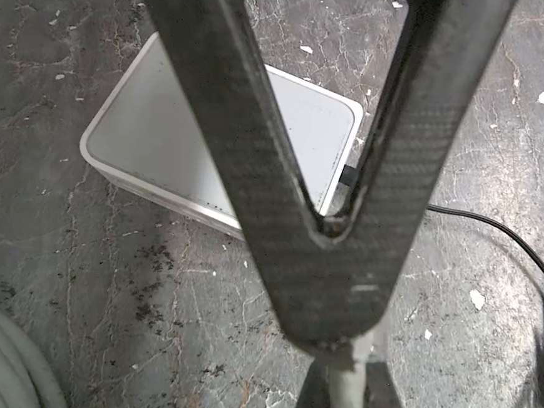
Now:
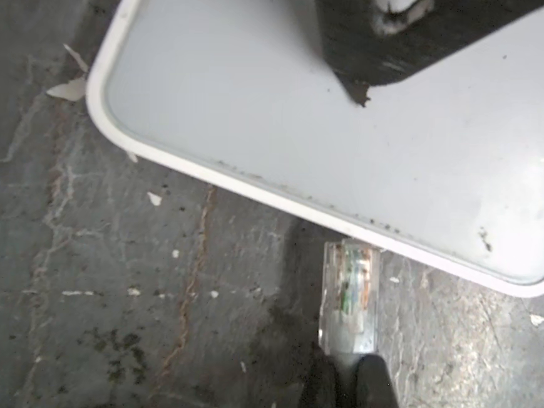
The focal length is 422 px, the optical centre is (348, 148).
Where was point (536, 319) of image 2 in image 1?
hidden
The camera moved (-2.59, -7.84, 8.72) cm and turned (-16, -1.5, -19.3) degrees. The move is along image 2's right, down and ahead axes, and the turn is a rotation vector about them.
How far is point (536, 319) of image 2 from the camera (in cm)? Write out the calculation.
Same point in image 1: hidden, so can't triangulate
Depth by eye ≈ 11.4 cm
